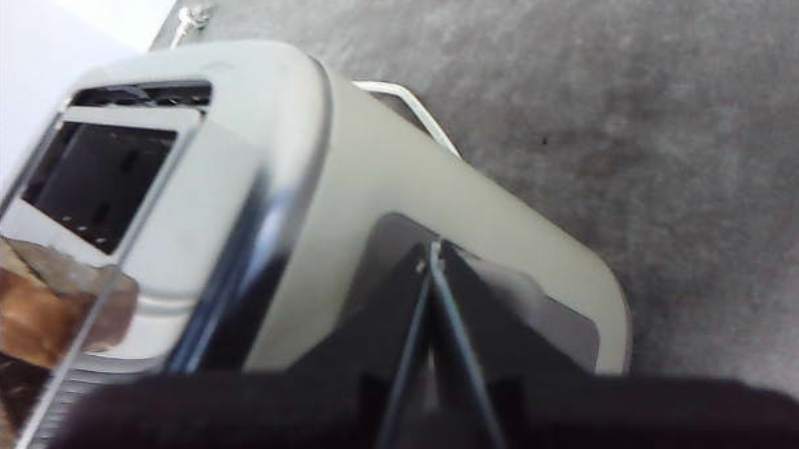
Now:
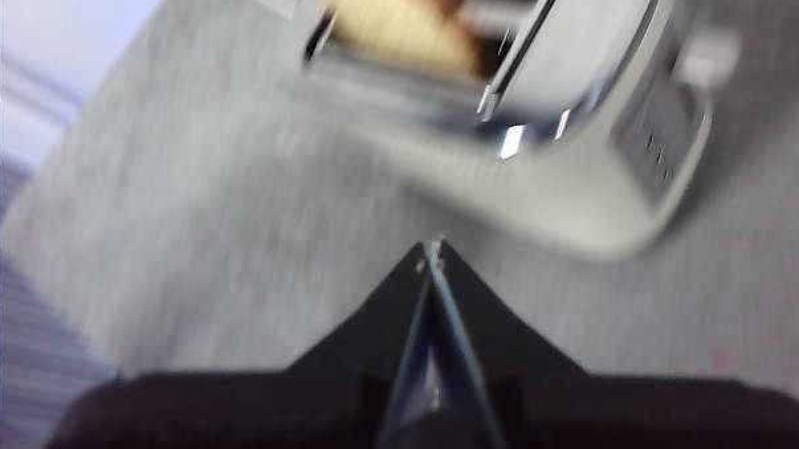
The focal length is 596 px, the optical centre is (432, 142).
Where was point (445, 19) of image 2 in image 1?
out of view
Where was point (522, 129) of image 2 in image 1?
out of view
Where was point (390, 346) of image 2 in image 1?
on the gripper
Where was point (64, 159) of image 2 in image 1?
out of view
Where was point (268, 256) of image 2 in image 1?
out of view
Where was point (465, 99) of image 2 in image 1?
out of view
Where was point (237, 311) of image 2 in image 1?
out of view
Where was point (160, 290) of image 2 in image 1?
out of view
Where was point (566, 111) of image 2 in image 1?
out of view
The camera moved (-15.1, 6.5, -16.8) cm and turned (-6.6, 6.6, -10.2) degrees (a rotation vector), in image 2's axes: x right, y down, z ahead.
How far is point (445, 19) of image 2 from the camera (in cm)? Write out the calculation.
In image 1: out of view, so can't triangulate
Depth by eye ≈ 30.9 cm
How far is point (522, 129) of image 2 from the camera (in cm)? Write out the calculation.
In image 1: out of view, so can't triangulate
Depth by eye ≈ 28.2 cm
